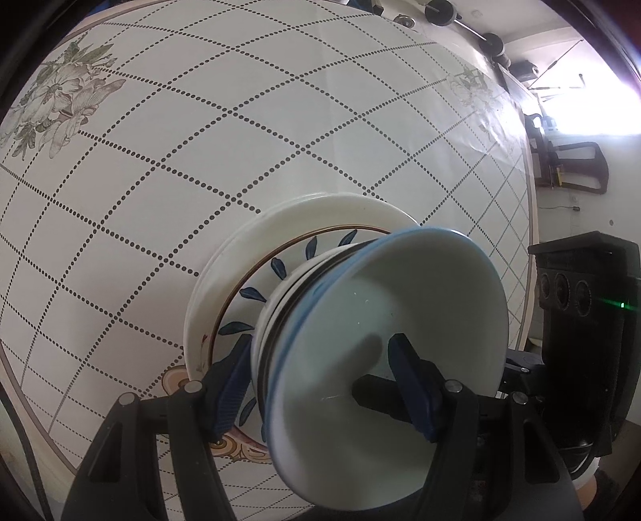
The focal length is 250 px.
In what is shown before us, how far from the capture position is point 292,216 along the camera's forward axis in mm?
125

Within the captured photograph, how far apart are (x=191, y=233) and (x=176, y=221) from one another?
0.045 ft

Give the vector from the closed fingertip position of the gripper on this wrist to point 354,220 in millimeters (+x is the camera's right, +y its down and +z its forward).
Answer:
(19, -65, 8)

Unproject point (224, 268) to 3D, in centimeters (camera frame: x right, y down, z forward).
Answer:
(-4.9, -0.2, 11.6)

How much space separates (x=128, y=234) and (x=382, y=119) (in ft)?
0.730

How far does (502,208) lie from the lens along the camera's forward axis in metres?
0.275

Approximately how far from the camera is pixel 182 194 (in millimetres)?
138

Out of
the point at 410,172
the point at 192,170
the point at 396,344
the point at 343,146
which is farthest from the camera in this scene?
the point at 410,172

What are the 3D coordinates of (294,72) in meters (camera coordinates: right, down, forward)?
(-0.022, -0.160, 0.148)

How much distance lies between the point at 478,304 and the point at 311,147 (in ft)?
0.501

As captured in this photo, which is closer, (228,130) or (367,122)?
(228,130)

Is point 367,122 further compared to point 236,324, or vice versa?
point 367,122

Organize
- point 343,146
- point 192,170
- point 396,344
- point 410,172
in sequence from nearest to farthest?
point 396,344
point 192,170
point 343,146
point 410,172

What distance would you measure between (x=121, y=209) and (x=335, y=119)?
0.568 ft

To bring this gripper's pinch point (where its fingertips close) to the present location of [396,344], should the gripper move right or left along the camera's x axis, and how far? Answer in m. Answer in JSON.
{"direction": "right", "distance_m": 0.036}

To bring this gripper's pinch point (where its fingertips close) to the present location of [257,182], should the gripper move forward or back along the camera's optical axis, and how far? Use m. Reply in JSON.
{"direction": "forward", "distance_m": 0.026}

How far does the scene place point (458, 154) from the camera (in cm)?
22.5

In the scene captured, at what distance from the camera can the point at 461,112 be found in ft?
0.724

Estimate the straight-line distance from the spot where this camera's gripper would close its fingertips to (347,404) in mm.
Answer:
53

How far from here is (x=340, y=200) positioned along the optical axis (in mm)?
135

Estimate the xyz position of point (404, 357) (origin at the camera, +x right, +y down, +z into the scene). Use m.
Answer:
(0.037, 0.038, 0.101)

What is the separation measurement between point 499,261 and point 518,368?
0.222 meters

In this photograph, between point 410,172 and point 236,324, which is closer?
point 236,324

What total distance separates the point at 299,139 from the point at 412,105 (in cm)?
13.1

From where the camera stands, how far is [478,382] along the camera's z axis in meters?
0.114

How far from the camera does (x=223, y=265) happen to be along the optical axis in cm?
11.6

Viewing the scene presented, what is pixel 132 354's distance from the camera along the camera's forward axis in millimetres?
137
